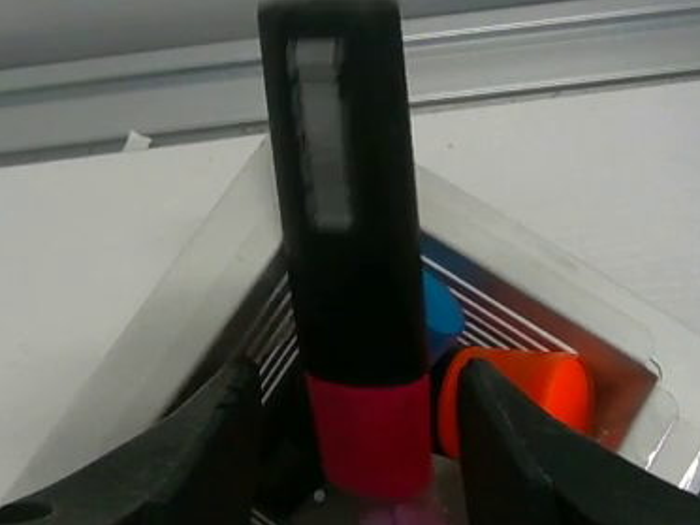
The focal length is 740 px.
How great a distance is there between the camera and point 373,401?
0.141 metres

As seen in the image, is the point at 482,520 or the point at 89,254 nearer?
the point at 482,520

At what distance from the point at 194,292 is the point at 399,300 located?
41 millimetres

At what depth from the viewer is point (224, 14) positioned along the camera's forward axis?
0.330m

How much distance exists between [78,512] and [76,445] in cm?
7.0

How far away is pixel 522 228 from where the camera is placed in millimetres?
145

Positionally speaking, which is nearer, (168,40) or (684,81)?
(684,81)

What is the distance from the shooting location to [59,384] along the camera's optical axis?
27.4cm

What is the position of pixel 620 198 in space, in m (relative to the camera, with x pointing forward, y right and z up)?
(0.278, 0.103, 0.024)

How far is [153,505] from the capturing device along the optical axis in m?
0.077

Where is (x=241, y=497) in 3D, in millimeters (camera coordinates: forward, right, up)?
(121, -18, -38)

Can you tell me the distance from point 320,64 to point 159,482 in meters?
0.073

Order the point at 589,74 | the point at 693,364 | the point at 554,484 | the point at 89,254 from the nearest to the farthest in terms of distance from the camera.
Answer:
the point at 554,484 < the point at 693,364 < the point at 89,254 < the point at 589,74

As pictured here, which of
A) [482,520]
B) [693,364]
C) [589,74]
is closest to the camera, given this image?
[482,520]

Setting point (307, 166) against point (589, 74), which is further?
point (589, 74)

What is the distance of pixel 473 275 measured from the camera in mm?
148

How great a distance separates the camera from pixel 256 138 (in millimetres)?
296

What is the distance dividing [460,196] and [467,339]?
37 millimetres

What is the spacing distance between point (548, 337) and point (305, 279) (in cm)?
5.2

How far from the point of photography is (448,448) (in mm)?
156

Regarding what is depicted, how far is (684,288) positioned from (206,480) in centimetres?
22.3

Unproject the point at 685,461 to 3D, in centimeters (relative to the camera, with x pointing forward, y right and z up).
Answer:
(13.2, 6.1, -3.6)

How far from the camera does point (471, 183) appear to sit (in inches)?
11.18
